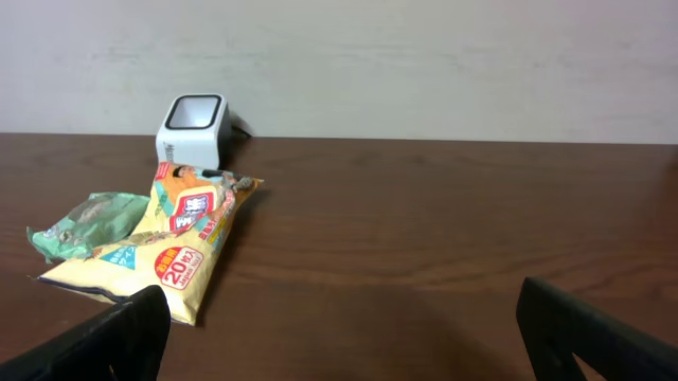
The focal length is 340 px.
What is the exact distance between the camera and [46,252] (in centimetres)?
33.1

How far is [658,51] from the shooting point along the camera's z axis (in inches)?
20.09

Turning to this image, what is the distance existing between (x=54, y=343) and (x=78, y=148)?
2.182 ft

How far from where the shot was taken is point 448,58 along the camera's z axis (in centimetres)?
53.6

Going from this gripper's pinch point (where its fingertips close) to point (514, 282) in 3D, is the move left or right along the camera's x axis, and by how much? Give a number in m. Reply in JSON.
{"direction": "right", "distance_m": 0.167}

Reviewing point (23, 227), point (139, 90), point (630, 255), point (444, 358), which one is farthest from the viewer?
point (139, 90)

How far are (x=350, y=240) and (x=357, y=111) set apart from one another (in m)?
0.288

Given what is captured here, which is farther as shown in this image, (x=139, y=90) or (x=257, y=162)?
(x=139, y=90)

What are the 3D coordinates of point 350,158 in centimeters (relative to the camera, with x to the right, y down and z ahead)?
(2.2, -4.9, 54.6)

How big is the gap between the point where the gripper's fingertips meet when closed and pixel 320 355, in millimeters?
190

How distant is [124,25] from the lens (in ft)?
1.781

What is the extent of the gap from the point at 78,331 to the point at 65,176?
0.565 meters

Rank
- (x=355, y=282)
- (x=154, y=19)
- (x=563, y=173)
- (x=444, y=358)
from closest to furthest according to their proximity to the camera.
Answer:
(x=444, y=358) → (x=355, y=282) → (x=563, y=173) → (x=154, y=19)

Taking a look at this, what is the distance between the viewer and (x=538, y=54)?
20.60 inches

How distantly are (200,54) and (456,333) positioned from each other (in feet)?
1.777

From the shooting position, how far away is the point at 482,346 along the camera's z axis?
0.264m

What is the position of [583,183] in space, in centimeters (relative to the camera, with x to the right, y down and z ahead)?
(34.1, -0.8, 47.0)

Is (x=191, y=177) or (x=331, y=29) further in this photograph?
(x=331, y=29)

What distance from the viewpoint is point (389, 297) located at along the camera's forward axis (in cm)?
30.6

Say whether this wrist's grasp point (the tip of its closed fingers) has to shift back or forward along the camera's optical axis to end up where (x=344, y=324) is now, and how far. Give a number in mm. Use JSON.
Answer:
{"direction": "forward", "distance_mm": 188}

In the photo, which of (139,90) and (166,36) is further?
(139,90)

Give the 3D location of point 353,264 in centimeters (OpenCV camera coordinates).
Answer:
(1.7, 7.5, 34.3)

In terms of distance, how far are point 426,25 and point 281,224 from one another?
14.50 inches

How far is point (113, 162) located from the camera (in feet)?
1.776

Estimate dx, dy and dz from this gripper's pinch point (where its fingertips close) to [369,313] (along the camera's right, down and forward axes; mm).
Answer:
(29, 71, 197)

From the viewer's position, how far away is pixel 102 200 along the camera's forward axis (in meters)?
0.379

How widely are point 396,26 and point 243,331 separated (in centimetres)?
46.5
